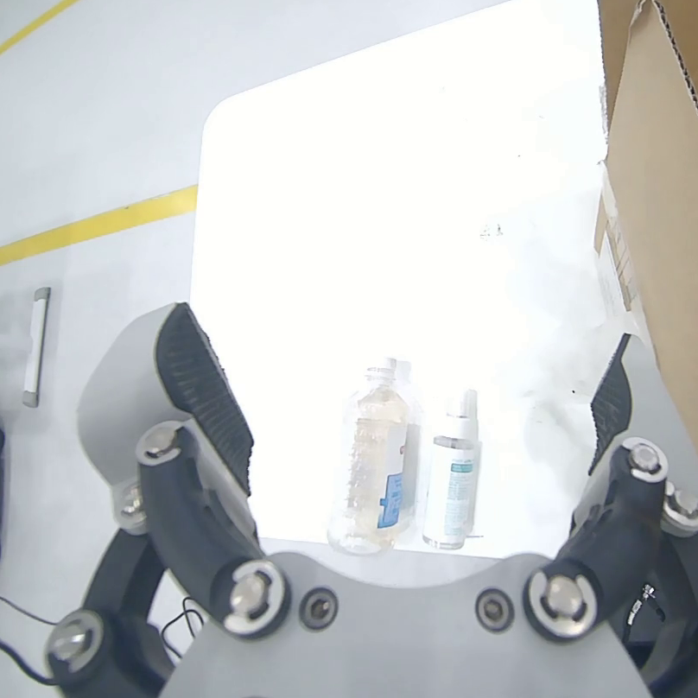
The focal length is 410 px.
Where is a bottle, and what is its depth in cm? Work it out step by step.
Position in the image: (369, 496)
Edges: (359, 553), (391, 358)
Size in pixels = sqrt((391 - 359)^2 + (553 - 358)^2) = 198 px
True size ≈ 17.9 cm
Depth = focal length * true size / size in pixels = 410 * 17.9 / 198 = 37.1 cm
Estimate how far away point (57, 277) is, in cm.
161.6
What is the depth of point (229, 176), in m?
0.535
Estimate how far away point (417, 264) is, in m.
0.433
